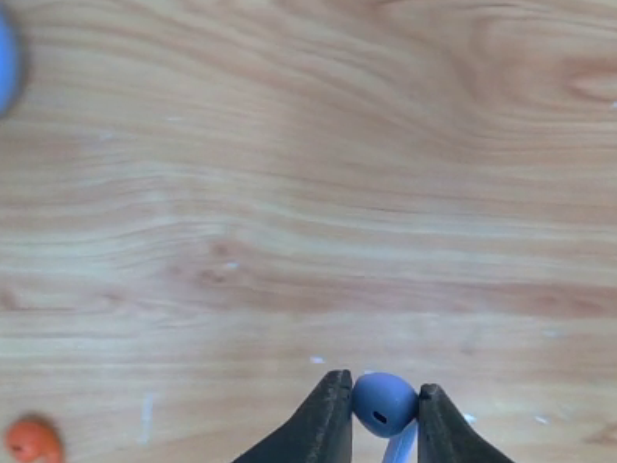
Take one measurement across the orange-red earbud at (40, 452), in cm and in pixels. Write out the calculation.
Actual size ≈ 1.3 cm
Endpoints: (31, 462), (58, 435)
Apparent size = √((58 - 31)² + (462 - 435)²) = 38 px
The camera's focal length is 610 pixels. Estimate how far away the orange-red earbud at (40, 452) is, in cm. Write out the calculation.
Depth = focal length · actual size / apparent size = 610 · 1.3 / 38 = 20.9 cm
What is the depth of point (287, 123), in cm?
22.8
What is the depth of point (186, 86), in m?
0.218
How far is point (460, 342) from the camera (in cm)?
26.1
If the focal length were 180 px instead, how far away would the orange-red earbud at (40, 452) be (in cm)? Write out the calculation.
Depth = focal length · actual size / apparent size = 180 · 1.3 / 38 = 6.2 cm
